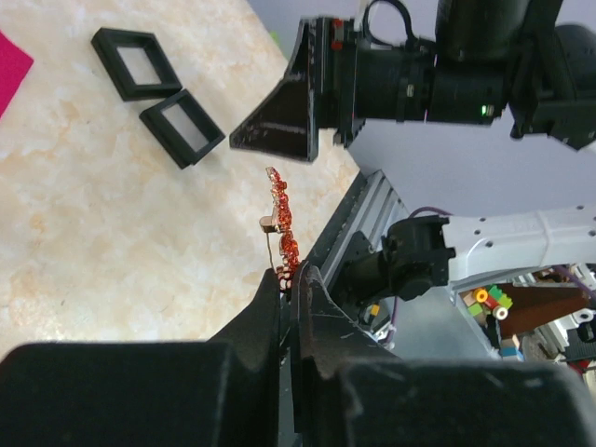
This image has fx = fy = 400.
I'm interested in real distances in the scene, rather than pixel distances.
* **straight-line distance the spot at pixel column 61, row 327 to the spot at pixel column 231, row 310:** 16cm.
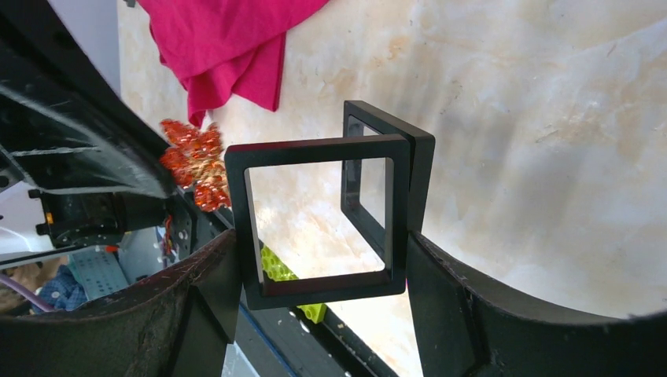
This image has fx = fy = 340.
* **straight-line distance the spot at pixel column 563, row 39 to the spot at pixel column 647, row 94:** 4cm.
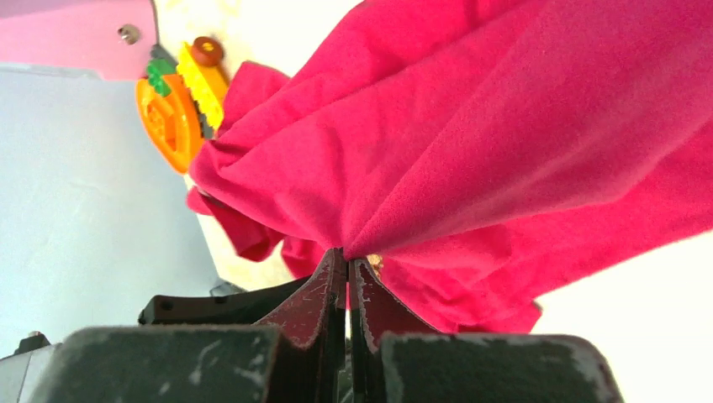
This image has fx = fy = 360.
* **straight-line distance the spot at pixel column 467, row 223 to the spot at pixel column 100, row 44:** 46cm.
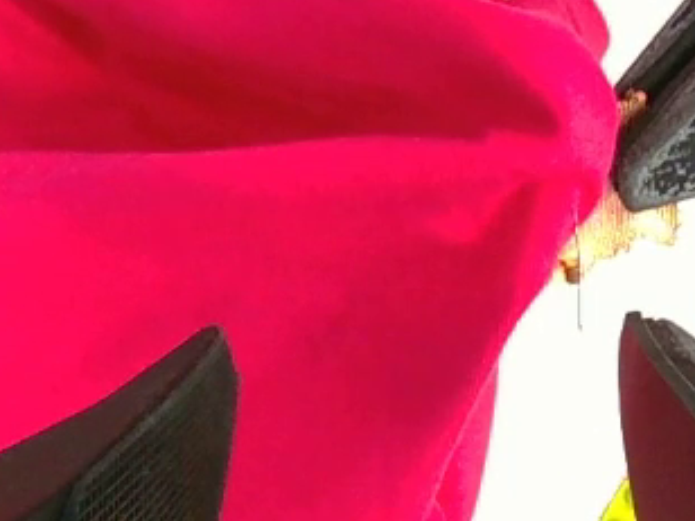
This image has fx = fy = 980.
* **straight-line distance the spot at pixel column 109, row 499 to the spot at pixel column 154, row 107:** 19cm.
